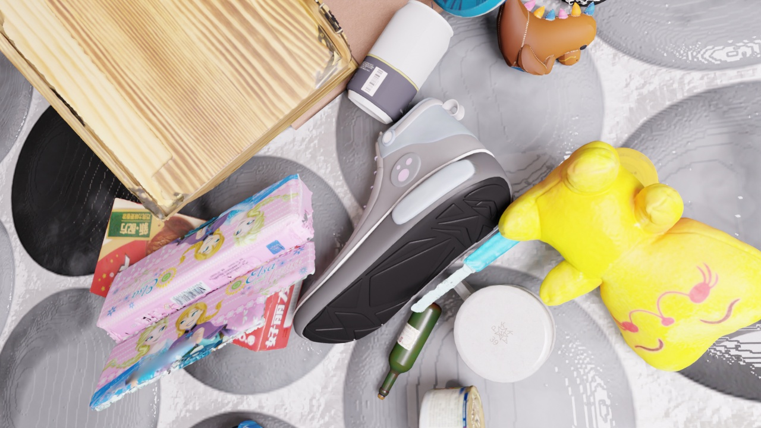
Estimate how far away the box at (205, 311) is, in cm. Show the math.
Opposite edges: (91, 396), (314, 271)
Physical span parallel to the image plane: about 22.9 cm
Apparent span = sqrt((314 - 91)^2 + (396 - 271)^2) = 256 px
Focal length: about 550 px
Distance = focal length * physical span / apparent span = 550 * 22.9 / 256 = 49.2 cm
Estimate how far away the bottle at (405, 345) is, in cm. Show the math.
Opposite edges: (432, 303), (380, 399)
Physical span parallel to the image plane: about 10.5 cm
Apparent span = sqrt((432 - 380)^2 + (399 - 303)^2) = 109 px
Distance = focal length * physical span / apparent span = 550 * 10.5 / 109 = 53.0 cm
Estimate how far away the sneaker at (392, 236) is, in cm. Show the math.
Opposite edges: (293, 329), (495, 157)
Physical span parallel to the image plane: about 26.0 cm
Apparent span = sqrt((495 - 293)^2 + (329 - 157)^2) = 265 px
Distance = focal length * physical span / apparent span = 550 * 26.0 / 265 = 54.0 cm
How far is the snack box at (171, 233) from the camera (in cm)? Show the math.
Opposite edges: (92, 277), (310, 196)
Physical span parallel to the image plane: about 25.6 cm
Apparent span = sqrt((310 - 92)^2 + (277 - 196)^2) = 233 px
Distance = focal length * physical span / apparent span = 550 * 25.6 / 233 = 60.4 cm
